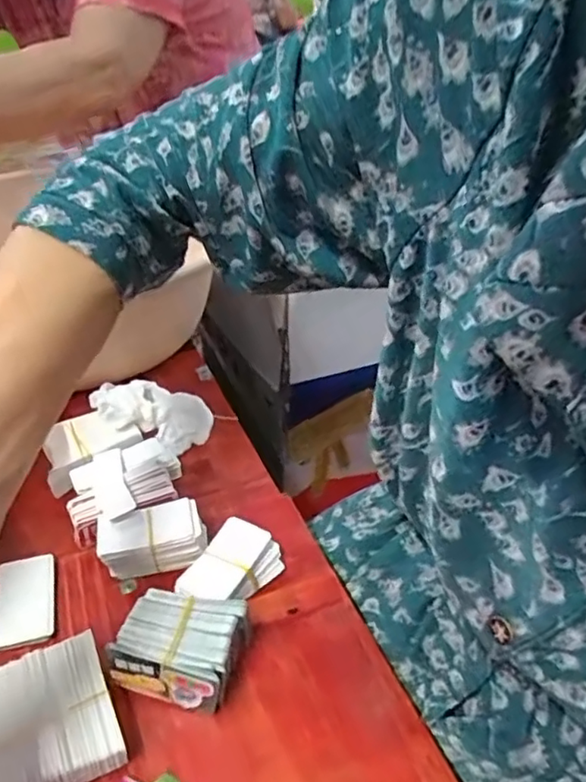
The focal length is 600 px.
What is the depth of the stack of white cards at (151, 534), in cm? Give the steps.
Opposite edges: (96, 554), (206, 528)
Real size ≈ 6.9 cm
Size in pixels = √((206 - 96)² + (554 - 528)²) = 113 px
Distance from the camera = focal length × real size / size in pixels = 600 × 6.9 / 113 = 36.6 cm
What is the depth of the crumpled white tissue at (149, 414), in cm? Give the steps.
Opposite edges: (94, 391), (206, 441)
Real size ≈ 9.3 cm
Size in pixels = √((206 - 94)² + (441 - 391)²) = 123 px
Distance from the camera = focal length × real size / size in pixels = 600 × 9.3 / 123 = 45.4 cm
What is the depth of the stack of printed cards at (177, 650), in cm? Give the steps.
Opposite edges: (106, 645), (228, 685)
Real size ≈ 6.6 cm
Size in pixels = √((228 - 106)² + (685 - 645)²) = 128 px
Distance from the camera = focal length × real size / size in pixels = 600 × 6.6 / 128 = 30.9 cm
